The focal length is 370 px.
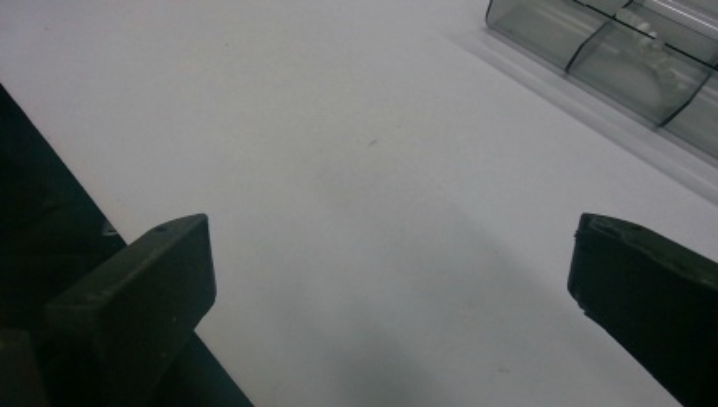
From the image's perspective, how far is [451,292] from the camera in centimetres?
16.0

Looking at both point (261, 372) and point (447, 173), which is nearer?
point (261, 372)

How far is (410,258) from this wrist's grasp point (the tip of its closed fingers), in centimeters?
5.9

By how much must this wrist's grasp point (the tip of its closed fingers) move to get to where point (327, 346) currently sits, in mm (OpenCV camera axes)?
(-21, 49, 36)

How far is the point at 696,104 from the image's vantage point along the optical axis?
186 mm

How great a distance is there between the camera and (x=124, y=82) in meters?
0.215

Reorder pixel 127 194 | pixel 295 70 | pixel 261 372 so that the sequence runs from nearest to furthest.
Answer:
pixel 261 372 → pixel 127 194 → pixel 295 70

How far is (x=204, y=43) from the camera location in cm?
23.3

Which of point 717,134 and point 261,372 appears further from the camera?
point 717,134

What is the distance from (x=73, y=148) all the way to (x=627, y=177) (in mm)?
292

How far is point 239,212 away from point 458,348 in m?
0.115

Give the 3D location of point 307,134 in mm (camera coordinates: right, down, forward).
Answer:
(-27, -38, 200)

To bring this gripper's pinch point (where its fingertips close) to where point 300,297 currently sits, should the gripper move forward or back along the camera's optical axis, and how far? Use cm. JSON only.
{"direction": "forward", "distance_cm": 4.5}

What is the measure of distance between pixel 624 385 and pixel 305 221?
14.8 centimetres

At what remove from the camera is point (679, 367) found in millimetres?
67

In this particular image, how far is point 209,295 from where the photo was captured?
9.0cm

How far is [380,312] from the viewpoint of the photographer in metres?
0.155

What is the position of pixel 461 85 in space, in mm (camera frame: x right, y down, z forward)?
(63, -72, 222)

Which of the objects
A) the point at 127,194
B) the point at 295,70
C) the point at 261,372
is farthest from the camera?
the point at 295,70

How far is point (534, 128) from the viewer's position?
0.681 feet

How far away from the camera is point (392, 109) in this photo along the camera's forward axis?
21.1 cm

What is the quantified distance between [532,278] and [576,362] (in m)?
0.036

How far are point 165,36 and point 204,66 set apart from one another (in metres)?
0.041

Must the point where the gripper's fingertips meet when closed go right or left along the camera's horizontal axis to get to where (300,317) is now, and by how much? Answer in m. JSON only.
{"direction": "left", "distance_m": 0.033}

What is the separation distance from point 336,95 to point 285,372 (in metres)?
0.148

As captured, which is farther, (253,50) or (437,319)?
(253,50)

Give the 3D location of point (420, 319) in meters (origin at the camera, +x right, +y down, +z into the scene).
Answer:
(0.027, 0.048, 0.154)
